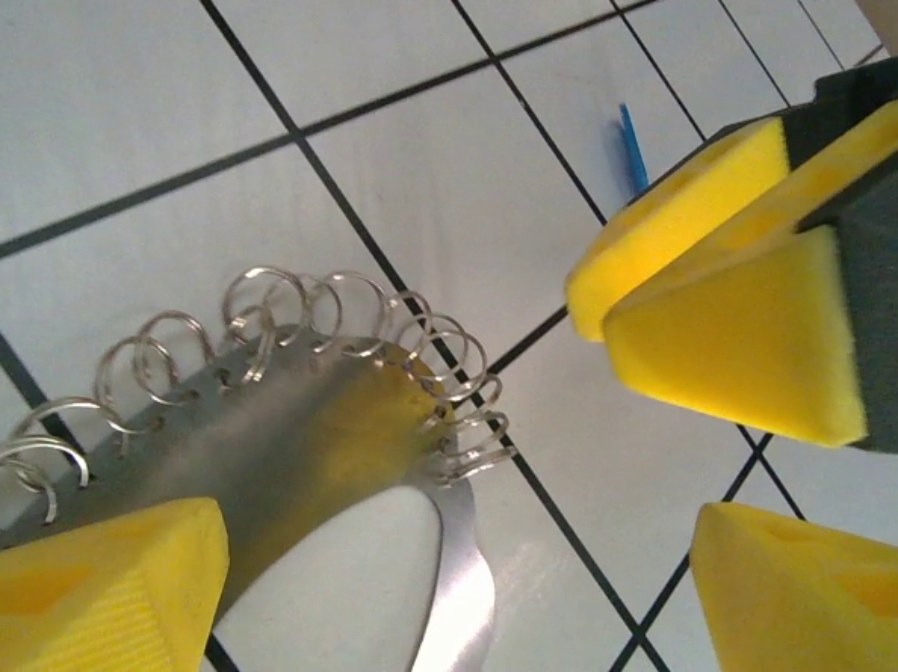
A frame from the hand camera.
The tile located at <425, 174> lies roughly 147 mm from the fingertips.
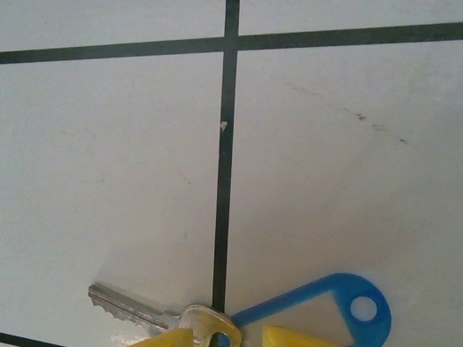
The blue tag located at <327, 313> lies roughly 28 mm from the fingertips.
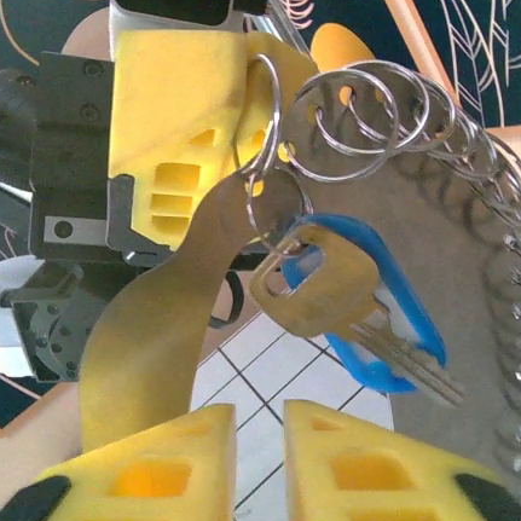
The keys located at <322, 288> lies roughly 30 mm from the fingertips.
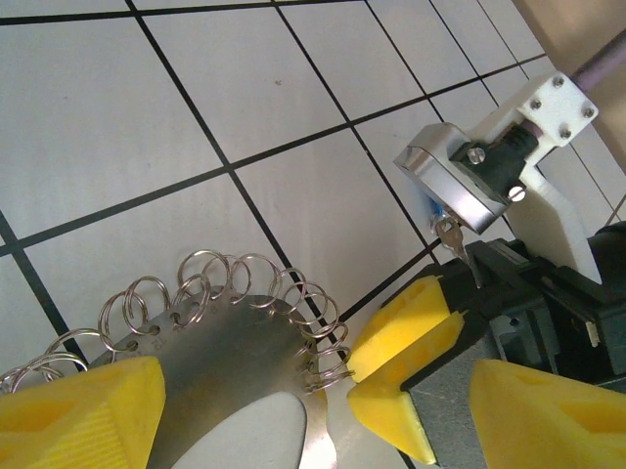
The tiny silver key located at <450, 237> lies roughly 203 mm from the fingertips.
